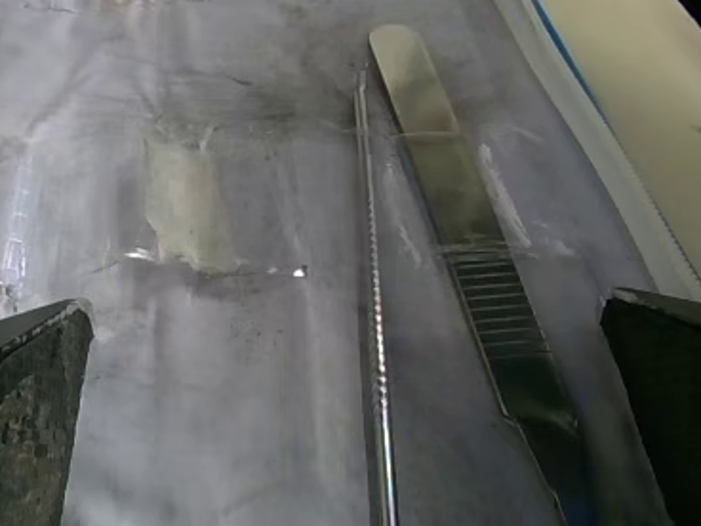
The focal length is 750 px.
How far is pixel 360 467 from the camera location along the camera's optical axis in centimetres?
9.3

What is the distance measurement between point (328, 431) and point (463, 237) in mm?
40

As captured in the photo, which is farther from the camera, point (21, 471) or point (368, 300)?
point (368, 300)

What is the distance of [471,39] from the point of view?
0.156m

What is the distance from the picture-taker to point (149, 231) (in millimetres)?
114

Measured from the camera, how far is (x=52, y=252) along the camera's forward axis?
107 millimetres

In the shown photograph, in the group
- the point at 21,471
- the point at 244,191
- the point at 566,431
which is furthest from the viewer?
the point at 244,191

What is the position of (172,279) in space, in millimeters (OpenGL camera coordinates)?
(-26, -2, -108)

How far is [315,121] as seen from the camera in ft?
0.439

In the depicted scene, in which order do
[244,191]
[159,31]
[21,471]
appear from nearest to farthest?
[21,471] → [244,191] → [159,31]

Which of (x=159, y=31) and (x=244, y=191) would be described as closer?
(x=244, y=191)

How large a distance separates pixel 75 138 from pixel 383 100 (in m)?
0.056

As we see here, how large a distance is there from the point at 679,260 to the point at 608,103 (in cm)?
4.6

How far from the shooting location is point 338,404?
0.098 meters

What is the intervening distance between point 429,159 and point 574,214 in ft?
0.083

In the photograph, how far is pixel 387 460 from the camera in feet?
0.309

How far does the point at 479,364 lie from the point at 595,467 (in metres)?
0.019

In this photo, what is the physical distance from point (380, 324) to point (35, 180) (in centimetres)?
5.9

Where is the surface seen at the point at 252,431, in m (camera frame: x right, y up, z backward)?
(-0.012, -0.021, -0.094)

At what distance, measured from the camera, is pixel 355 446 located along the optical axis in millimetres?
95

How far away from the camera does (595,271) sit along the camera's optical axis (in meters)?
0.117

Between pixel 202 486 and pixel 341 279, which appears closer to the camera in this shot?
pixel 202 486

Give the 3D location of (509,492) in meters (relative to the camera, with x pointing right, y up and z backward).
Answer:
(0.019, -0.028, -0.093)
